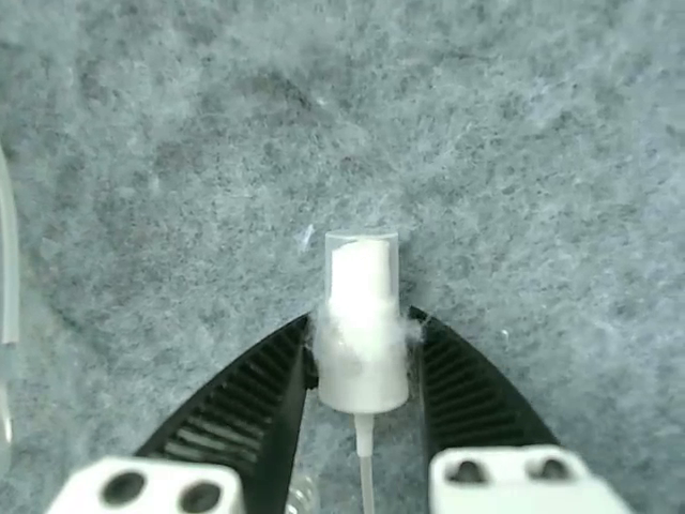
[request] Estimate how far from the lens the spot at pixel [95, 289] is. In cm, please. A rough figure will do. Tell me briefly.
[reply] Depth: 13 centimeters.
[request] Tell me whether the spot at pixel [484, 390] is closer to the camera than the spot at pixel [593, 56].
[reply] yes
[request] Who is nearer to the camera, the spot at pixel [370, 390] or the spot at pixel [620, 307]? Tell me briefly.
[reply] The spot at pixel [370, 390], it seems.
